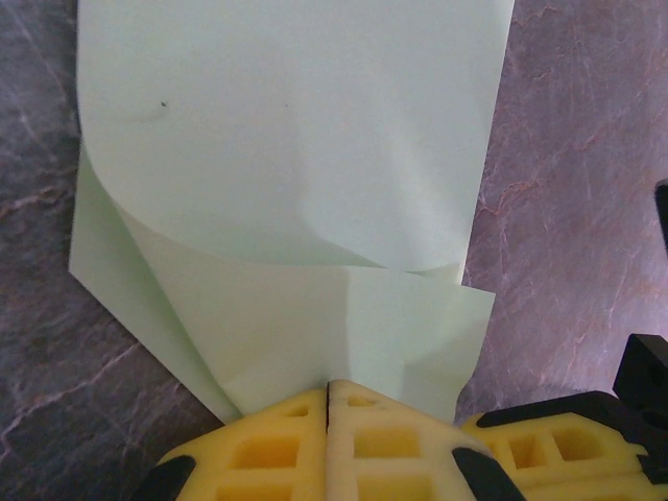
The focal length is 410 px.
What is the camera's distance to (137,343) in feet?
0.221

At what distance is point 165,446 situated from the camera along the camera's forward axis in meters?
0.072

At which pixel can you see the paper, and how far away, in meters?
[282,157], 0.081 meters

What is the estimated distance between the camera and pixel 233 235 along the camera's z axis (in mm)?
76

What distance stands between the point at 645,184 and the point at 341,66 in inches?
9.37

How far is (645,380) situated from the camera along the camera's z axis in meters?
0.124

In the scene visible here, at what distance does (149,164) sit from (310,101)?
1.39 inches

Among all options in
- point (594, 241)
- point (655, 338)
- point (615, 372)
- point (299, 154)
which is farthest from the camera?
point (615, 372)

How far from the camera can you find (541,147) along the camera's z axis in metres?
0.151

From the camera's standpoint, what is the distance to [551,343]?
0.174 meters

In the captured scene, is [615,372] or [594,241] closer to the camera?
[594,241]

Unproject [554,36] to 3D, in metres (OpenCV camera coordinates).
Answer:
(0.083, -0.080, 0.150)

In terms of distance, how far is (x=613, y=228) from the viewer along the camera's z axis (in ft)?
0.689

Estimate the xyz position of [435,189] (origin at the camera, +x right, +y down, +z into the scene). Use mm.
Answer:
(30, -17, 114)

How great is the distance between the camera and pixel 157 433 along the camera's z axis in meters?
0.071

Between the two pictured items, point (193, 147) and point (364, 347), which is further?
point (364, 347)

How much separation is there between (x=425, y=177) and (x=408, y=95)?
22mm

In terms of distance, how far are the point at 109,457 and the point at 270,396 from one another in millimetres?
30
